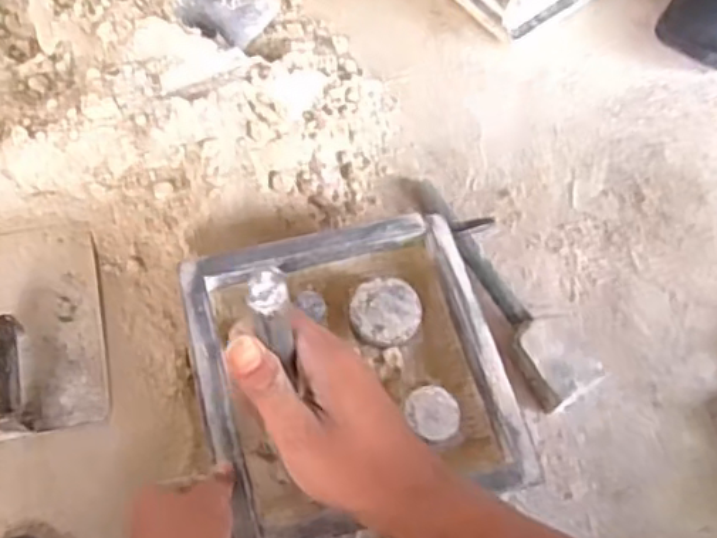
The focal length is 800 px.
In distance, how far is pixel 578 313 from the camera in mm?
816

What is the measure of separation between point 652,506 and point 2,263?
2.128 feet

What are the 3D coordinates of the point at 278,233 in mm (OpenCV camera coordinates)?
(-81, -36, 784)

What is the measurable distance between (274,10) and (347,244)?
1.155 ft

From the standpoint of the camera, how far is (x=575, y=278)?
83.1cm

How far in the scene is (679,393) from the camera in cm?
78.5

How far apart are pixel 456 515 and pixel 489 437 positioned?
281 mm

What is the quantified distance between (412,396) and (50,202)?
409 millimetres

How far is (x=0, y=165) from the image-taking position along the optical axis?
731 millimetres

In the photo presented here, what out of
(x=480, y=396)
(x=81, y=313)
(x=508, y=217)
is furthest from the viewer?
(x=508, y=217)

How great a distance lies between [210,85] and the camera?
784mm

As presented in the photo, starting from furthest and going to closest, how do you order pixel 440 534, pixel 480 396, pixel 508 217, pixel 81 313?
1. pixel 508 217
2. pixel 81 313
3. pixel 480 396
4. pixel 440 534

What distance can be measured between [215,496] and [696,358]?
1.649 ft

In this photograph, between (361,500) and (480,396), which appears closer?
(361,500)

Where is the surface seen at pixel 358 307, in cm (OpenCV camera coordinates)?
(-0.2, 3.1, 66.8)

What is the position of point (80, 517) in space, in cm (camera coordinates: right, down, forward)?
(-24.9, 22.1, 69.3)

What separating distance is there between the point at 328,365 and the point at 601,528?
444mm

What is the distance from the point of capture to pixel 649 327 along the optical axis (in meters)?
0.81

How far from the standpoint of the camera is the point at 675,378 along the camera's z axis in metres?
0.79

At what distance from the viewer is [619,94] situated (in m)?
0.91

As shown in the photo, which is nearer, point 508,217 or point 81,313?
point 81,313

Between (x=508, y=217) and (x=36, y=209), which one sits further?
(x=508, y=217)

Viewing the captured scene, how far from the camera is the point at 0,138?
2.353 ft
